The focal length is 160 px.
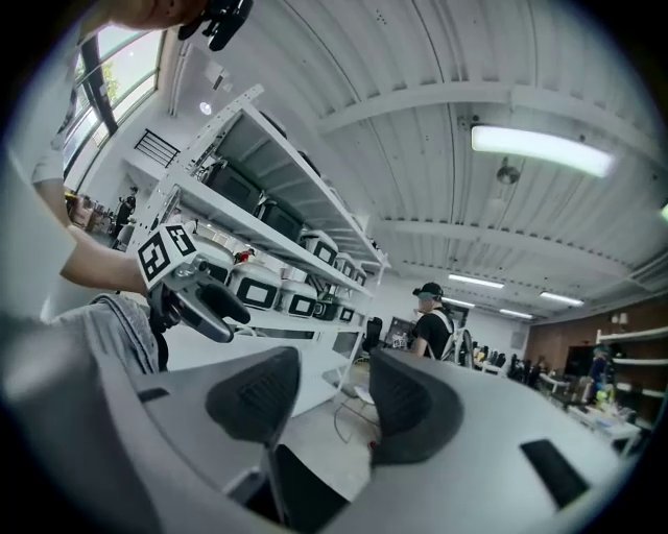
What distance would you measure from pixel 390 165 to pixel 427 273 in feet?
11.733

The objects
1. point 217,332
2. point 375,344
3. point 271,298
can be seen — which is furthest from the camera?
point 375,344

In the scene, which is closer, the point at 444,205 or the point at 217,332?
the point at 217,332

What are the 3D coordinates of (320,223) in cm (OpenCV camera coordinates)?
(-13.3, -41.5, 141.6)

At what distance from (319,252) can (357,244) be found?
54.4cm

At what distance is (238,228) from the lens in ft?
2.842

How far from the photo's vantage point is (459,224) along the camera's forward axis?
203.9cm

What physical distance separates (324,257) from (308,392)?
1483mm

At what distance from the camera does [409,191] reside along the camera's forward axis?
6.342 feet

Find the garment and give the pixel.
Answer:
[103,329]

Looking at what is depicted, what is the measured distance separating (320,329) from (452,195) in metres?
2.183

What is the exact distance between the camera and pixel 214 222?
89.8 cm

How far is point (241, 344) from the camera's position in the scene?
108.8 cm

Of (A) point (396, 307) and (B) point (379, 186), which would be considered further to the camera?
(A) point (396, 307)

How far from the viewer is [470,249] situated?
245.4cm

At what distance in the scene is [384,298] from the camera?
541.1 cm

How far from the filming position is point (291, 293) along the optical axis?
1.061 m

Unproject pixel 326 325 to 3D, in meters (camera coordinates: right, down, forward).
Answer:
(-0.072, 0.446, 1.181)
